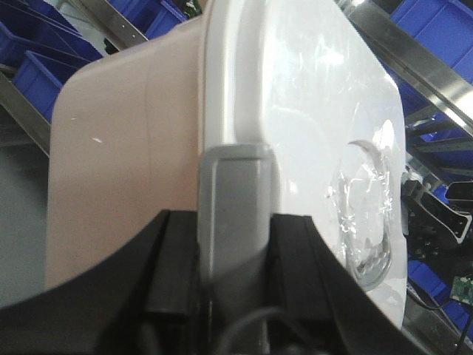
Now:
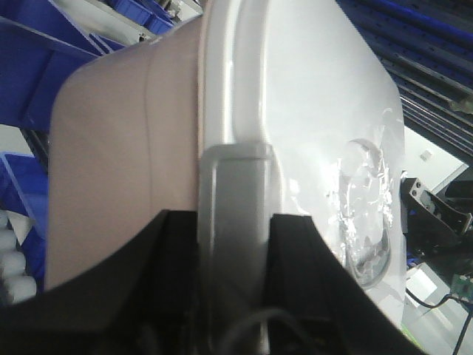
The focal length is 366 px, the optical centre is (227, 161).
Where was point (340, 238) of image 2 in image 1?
[340, 239]
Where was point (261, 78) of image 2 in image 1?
[261, 77]
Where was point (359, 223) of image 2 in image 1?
[359, 225]
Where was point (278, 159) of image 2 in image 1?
[279, 160]
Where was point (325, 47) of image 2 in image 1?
[326, 47]
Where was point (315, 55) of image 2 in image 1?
[316, 56]
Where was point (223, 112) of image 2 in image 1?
[223, 112]
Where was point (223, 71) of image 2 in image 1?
[223, 71]
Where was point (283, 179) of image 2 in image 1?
[283, 180]
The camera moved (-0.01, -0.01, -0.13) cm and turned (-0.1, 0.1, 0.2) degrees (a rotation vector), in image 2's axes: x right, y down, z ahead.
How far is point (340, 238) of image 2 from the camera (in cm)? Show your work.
Same point in image 1: (340, 239)
Lens distortion: small
Without the rotation = (340, 239) rotated by (0.1, -0.1, -0.2) degrees = (340, 238)
Parallax in x = 340 − 340 = 0 px, too small to triangulate
Depth by eye ≈ 18.2 cm
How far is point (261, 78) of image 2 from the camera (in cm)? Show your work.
Same point in image 1: (261, 77)
Lens distortion: small
Without the rotation = (261, 77) rotated by (0.1, -0.1, -0.2) degrees = (260, 76)
Parallax in y = 76 − 78 = -2 px, too small to triangulate
Depth by eye ≈ 11.5 cm
